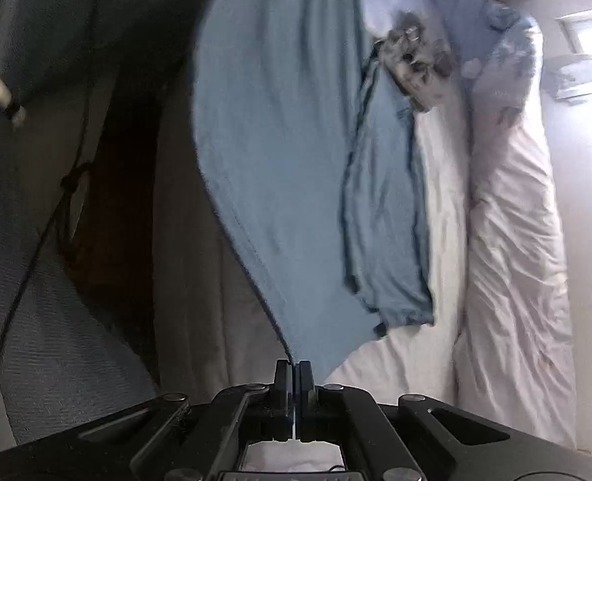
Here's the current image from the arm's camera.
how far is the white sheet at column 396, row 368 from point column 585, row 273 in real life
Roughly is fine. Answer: Roughly 120 cm.
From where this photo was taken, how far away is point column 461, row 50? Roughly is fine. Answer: Roughly 118 cm.
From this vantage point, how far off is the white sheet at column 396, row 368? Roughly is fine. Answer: Roughly 65 cm.
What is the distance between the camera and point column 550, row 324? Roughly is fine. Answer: Roughly 100 cm.
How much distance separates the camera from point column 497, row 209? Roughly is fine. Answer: Roughly 100 cm.
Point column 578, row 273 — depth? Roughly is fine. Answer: Roughly 126 cm.
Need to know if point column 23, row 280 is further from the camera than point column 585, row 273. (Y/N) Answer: N.
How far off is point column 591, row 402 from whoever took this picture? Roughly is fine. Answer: Roughly 112 cm.
